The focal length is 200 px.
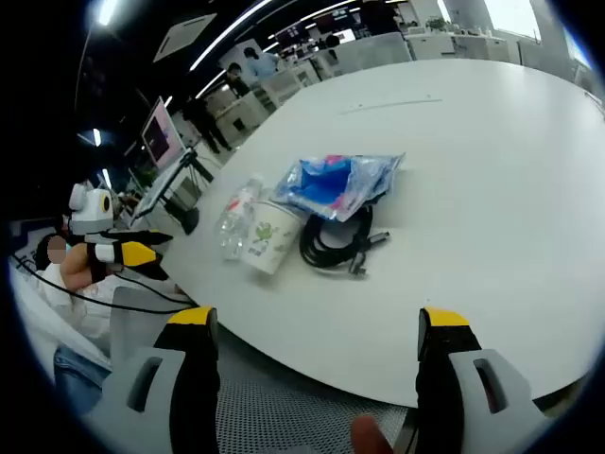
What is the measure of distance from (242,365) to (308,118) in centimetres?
65.9

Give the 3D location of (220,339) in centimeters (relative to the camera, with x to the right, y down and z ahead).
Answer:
(-13.7, 17.4, 23.4)

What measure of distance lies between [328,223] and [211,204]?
0.41m

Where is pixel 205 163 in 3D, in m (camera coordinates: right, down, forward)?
(-1.170, -0.627, 1.872)

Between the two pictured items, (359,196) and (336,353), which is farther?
(359,196)

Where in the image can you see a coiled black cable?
[333, 239]

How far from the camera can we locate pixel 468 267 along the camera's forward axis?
0.507 feet

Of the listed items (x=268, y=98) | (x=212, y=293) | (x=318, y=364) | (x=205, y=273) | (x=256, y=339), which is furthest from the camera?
(x=268, y=98)

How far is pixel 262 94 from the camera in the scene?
315.2 centimetres

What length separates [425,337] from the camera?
69mm

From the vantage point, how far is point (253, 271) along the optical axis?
0.29 meters

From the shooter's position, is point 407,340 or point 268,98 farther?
point 268,98

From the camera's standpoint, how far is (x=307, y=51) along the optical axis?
8.547 ft

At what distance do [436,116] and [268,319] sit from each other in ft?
1.55

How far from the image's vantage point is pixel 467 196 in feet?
0.65

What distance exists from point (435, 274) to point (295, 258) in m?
0.18

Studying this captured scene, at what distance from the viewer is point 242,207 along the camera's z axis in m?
0.33

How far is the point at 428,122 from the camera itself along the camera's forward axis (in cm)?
31.8
